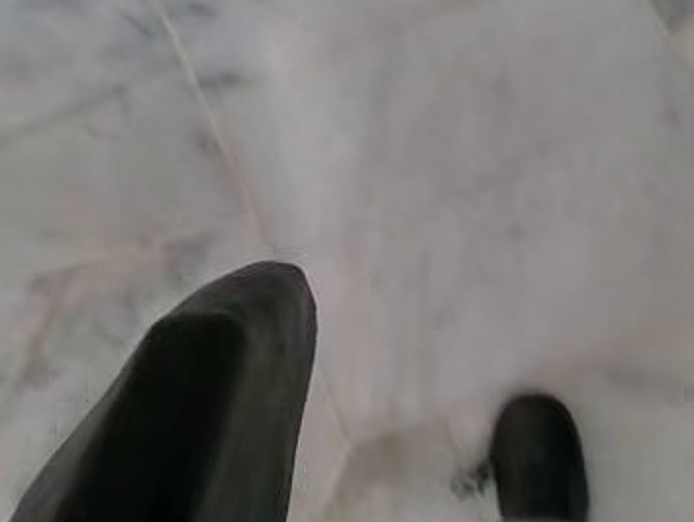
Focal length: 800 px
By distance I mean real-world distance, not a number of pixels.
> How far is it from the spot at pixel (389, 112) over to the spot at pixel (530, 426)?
281 mm.
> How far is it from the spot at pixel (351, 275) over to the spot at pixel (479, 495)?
206 mm.
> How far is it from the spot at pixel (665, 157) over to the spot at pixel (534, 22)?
153 mm.
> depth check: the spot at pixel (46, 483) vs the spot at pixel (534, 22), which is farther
The spot at pixel (534, 22).
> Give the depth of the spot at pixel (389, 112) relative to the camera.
661 mm.
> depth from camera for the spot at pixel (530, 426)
627 mm.
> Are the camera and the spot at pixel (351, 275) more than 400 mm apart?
Yes.
